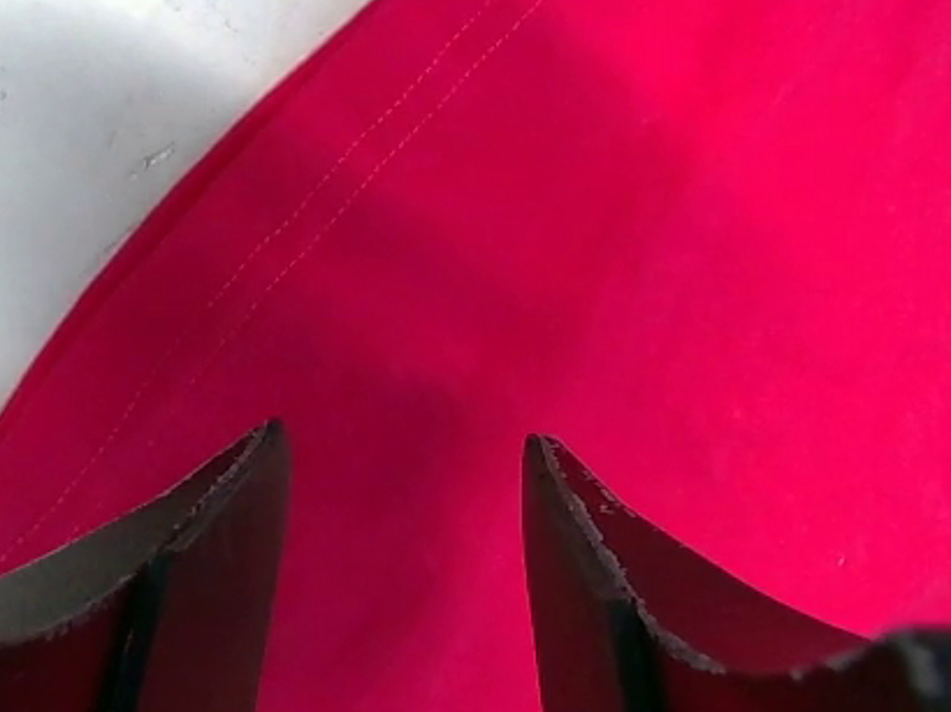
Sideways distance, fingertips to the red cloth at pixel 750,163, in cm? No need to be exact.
I need to move sideways to line up with the red cloth at pixel 750,163, and the move is 8 cm to the right.
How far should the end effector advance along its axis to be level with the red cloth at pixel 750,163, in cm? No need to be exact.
The fingertips would draw level with the red cloth at pixel 750,163 after a forward move of 9 cm.
